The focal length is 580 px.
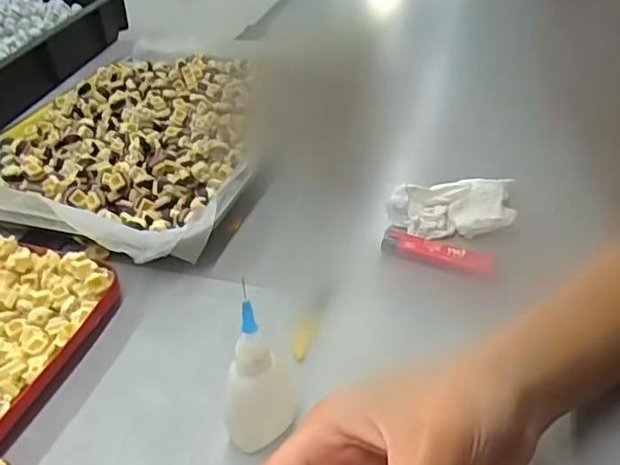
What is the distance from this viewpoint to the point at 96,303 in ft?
1.192

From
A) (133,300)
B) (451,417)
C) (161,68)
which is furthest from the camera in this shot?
(161,68)

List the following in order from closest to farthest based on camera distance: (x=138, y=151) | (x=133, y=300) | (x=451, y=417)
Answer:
(x=451, y=417) < (x=133, y=300) < (x=138, y=151)

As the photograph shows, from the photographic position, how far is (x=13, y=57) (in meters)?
0.608

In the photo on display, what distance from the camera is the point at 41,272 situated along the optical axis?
389 millimetres

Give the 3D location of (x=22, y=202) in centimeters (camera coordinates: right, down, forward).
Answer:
(-21.0, -2.2, 42.3)

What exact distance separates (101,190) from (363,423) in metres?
0.319

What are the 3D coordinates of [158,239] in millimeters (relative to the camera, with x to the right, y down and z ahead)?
(-102, 4, 392)

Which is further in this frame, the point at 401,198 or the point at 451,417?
the point at 401,198

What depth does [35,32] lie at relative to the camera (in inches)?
25.97

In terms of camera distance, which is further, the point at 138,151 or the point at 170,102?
the point at 170,102

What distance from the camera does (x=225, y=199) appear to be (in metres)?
0.436

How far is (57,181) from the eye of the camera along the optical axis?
469 millimetres

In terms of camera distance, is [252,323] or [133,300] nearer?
[252,323]

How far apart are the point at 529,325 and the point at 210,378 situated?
0.581ft

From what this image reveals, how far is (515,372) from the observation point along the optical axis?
0.236 m

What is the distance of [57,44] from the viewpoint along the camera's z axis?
0.666 metres

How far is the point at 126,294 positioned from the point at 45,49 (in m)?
0.394

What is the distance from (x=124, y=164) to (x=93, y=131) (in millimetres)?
95

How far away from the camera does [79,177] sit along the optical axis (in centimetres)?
46.3

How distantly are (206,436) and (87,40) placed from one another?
585mm

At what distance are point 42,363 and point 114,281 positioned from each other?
0.070 meters

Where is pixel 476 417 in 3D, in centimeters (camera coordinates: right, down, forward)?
(5.9, 6.5, 20.6)
